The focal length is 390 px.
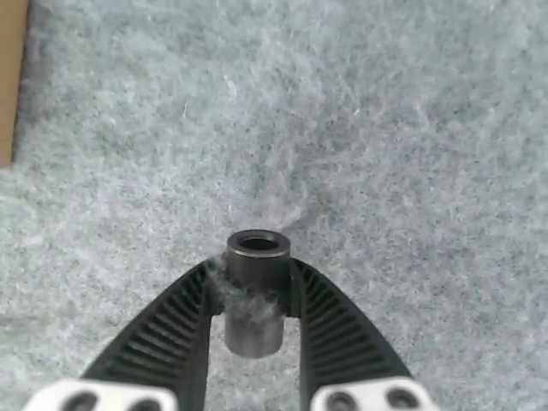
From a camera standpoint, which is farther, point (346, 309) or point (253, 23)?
point (253, 23)

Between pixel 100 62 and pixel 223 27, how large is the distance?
4.9 centimetres

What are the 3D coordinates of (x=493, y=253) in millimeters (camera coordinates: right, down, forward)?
(86, 20, 158)

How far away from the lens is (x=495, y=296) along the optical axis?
161 millimetres

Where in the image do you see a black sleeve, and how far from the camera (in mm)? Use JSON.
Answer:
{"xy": [255, 296], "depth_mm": 115}

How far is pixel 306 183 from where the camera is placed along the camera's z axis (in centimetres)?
15.4

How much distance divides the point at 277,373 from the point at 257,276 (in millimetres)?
74

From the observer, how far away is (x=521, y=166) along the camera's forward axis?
152 millimetres

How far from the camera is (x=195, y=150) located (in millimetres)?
153

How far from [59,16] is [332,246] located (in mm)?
137

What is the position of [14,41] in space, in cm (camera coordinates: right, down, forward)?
(-9.7, -6.0, 13.9)

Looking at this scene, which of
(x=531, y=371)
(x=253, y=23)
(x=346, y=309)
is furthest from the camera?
(x=531, y=371)

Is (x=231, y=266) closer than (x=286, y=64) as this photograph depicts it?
Yes

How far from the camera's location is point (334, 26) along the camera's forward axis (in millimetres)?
145

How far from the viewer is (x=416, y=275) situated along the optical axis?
0.160 metres

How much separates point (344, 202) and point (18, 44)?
13.6 centimetres

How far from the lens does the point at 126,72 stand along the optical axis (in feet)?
0.487

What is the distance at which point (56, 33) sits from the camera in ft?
0.479
